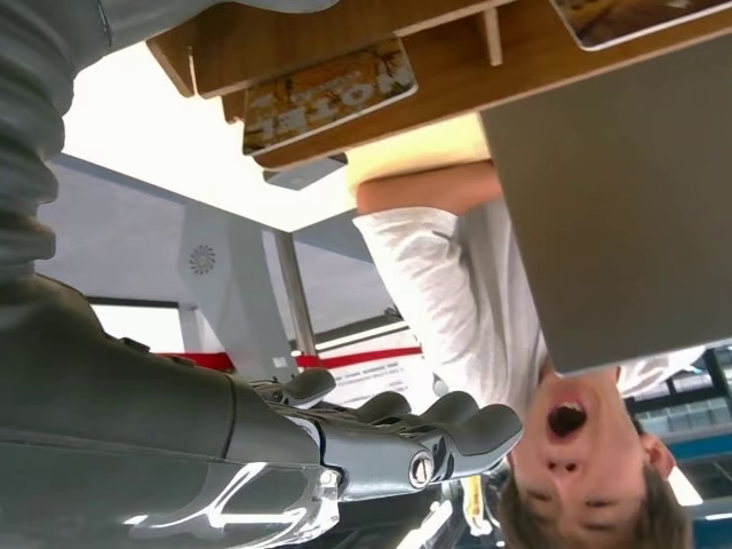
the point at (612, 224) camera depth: 0.27 meters
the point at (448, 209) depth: 0.59 meters
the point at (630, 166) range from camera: 0.28 meters
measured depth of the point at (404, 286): 0.59 meters
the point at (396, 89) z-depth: 0.15 meters
